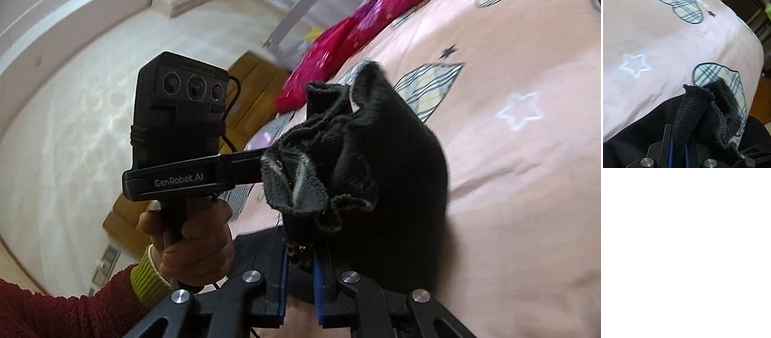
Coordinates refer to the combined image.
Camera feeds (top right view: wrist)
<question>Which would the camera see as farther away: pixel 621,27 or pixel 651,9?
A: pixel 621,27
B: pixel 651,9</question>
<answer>B</answer>
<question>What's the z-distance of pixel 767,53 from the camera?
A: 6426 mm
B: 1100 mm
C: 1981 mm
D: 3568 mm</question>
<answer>C</answer>
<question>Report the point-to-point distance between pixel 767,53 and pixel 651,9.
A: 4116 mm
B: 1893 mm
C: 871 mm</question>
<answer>B</answer>
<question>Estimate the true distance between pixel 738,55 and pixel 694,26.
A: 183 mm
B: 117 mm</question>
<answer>A</answer>
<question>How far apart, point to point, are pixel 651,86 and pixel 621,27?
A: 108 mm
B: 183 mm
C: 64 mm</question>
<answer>B</answer>
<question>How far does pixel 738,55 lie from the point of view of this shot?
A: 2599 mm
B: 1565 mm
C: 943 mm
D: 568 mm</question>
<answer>D</answer>
